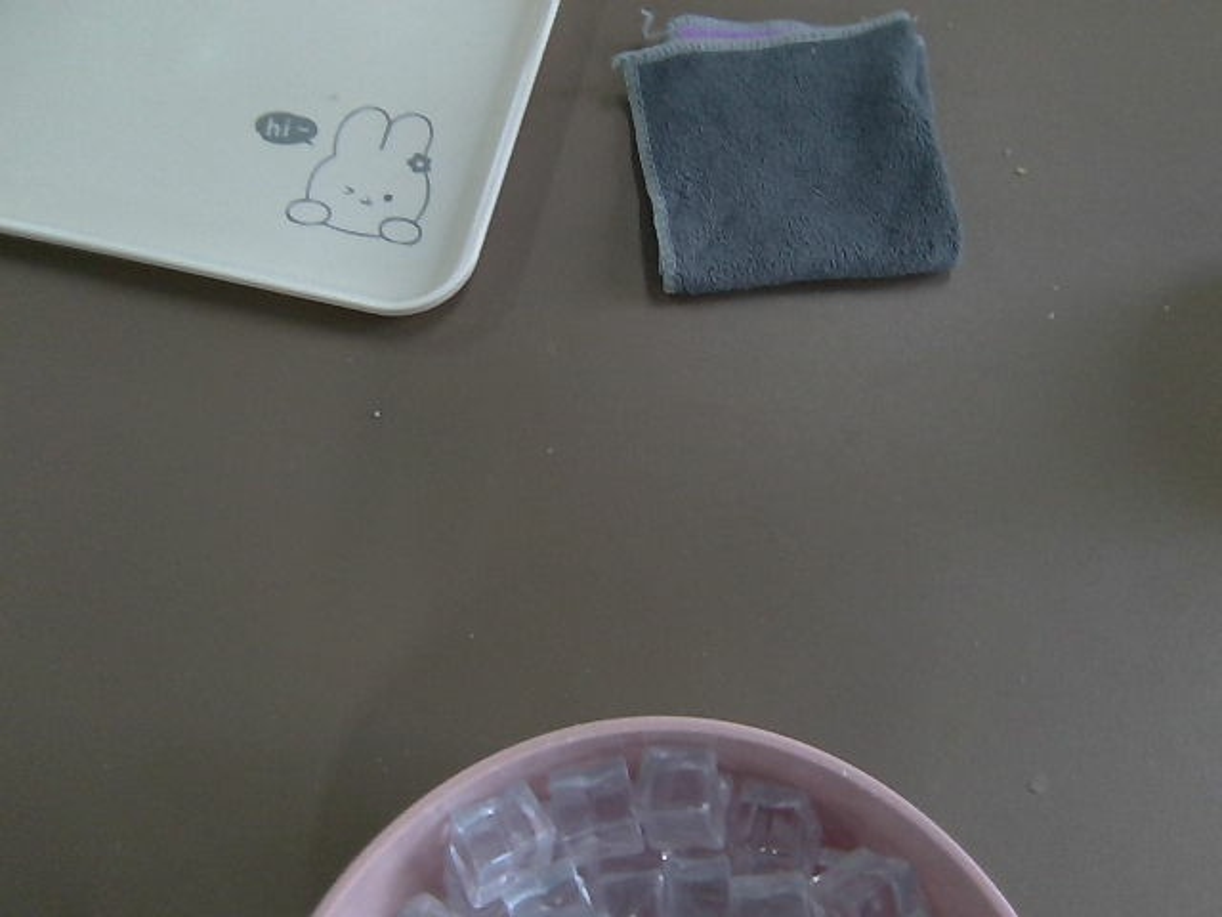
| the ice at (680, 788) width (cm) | 2.5 |
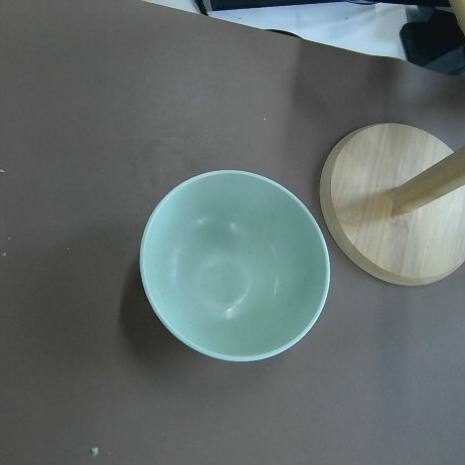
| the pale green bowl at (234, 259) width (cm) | 13.4 |
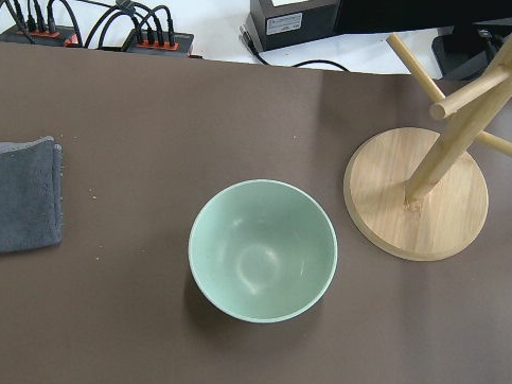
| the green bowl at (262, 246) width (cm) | 13.2 |
